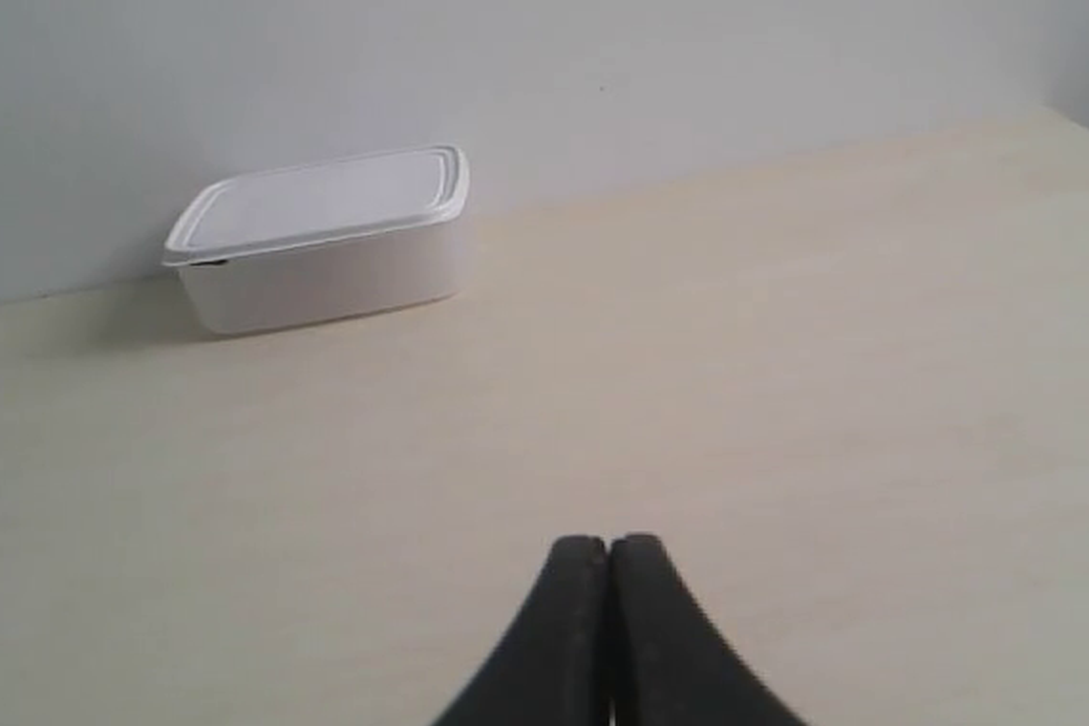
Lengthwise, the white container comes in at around 18.1 cm.
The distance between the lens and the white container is 58.6 cm.
